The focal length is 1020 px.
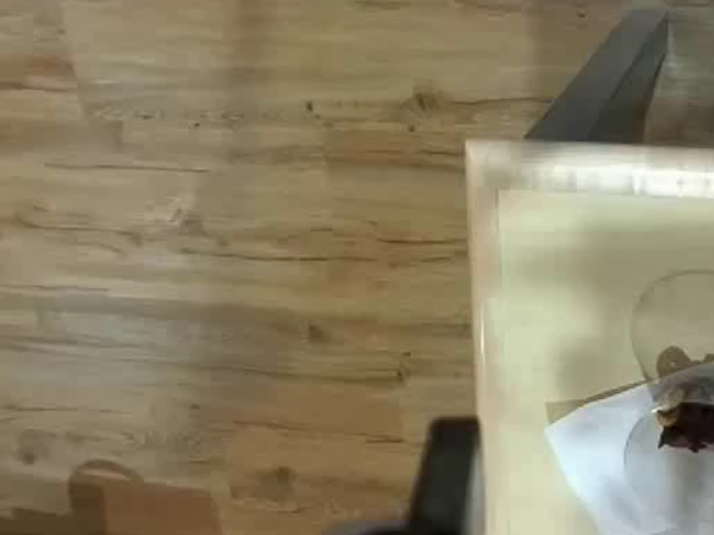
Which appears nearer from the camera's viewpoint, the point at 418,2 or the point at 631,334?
the point at 631,334

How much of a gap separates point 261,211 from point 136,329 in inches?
12.76

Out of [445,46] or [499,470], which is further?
[445,46]

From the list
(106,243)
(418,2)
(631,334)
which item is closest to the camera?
(631,334)

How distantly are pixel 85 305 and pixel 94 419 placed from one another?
0.705 ft

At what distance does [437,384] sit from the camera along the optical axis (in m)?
1.628

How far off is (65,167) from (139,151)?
0.428 ft

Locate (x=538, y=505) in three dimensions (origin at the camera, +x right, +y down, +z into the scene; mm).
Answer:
(131, 175, 729)

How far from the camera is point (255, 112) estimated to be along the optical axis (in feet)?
5.149

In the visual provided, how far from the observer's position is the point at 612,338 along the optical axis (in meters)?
0.665

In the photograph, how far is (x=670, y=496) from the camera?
688 mm

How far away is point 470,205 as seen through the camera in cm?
66.0

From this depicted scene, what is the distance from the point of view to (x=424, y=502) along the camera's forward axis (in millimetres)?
129

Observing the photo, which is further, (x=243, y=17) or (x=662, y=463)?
(x=243, y=17)

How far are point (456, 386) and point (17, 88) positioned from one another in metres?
0.792

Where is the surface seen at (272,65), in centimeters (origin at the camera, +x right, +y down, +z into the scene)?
(-11.2, -28.4, 153.5)

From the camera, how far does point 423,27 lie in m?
1.437

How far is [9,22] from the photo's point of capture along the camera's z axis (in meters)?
1.654

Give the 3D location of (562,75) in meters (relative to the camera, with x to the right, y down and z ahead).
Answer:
(0.279, -0.263, 1.389)

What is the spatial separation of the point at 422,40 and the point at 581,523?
0.880 meters

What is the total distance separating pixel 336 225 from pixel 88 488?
732mm

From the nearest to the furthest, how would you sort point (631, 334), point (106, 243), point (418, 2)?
point (631, 334), point (418, 2), point (106, 243)

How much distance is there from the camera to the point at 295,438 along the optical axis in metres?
1.758
